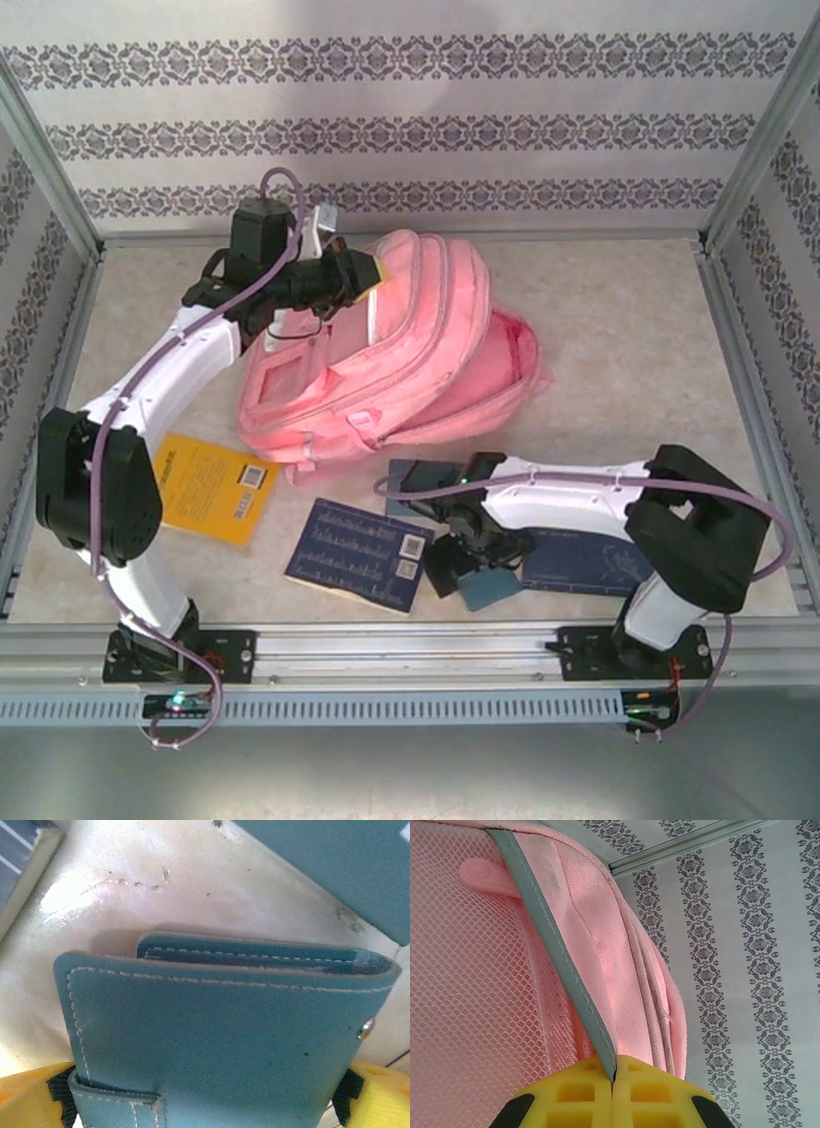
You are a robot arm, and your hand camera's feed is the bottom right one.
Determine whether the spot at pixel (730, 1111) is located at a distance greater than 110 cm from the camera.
nope
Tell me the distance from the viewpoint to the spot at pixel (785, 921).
58.5 cm
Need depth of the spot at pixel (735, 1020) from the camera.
65.7 cm
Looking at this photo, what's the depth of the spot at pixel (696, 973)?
69.5 cm
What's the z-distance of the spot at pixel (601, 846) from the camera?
64.3 cm
